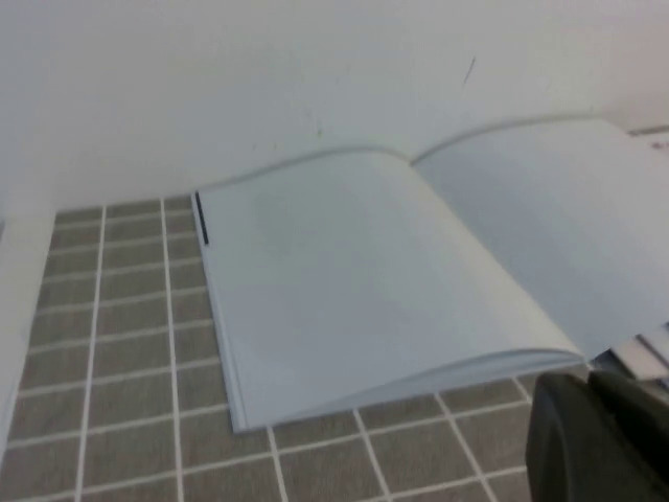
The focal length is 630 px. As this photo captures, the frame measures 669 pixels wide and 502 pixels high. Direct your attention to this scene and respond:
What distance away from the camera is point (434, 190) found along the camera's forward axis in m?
0.576

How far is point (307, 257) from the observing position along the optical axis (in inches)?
18.66

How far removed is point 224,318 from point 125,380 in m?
0.075

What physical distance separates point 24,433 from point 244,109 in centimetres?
31.5

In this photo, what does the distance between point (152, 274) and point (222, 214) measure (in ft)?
0.304

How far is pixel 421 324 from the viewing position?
40.1 centimetres

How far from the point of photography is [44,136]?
0.509m

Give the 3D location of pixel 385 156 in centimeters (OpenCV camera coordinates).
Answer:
(5.2, -10.0, 60.7)

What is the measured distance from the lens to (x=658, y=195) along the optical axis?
53.4 centimetres

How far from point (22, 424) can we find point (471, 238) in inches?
13.17

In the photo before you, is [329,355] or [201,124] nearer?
[329,355]

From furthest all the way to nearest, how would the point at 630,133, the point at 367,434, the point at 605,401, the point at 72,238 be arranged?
the point at 630,133, the point at 72,238, the point at 367,434, the point at 605,401

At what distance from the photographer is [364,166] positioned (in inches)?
22.90

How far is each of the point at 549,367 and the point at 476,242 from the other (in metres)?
0.137

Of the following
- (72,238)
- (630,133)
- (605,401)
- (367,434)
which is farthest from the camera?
(630,133)

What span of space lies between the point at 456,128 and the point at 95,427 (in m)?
0.434

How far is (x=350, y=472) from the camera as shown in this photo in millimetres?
320

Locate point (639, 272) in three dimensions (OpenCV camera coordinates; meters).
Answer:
(0.213, 0.009, 0.440)

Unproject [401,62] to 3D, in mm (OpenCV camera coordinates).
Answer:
(63, -176, 564)

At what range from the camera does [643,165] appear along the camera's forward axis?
585 millimetres

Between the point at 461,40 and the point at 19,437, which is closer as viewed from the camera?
the point at 19,437

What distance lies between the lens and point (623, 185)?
21.61 inches

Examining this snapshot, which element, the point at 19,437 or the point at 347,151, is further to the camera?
the point at 347,151
